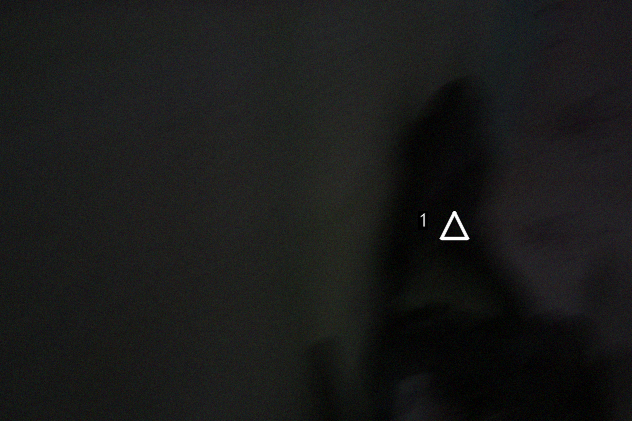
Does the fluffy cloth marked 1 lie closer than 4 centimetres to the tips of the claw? No.
